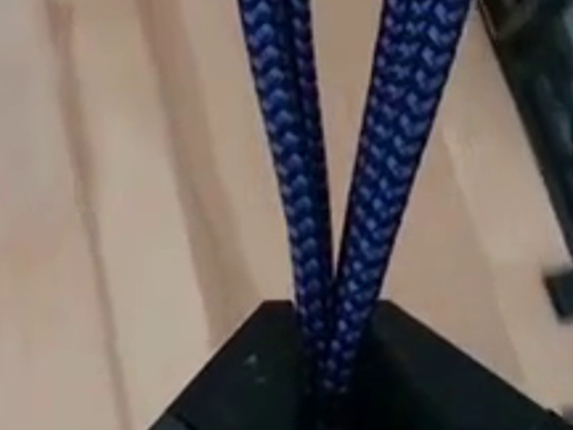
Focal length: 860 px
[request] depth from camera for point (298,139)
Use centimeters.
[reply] around 9.8 centimeters
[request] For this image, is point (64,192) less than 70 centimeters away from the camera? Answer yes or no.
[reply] yes
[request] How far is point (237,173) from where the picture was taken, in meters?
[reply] around 0.429 meters
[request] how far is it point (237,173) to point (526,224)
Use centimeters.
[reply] around 15.0 centimeters
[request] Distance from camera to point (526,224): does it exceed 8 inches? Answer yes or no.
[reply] yes
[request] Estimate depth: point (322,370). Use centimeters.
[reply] around 9.8 centimeters
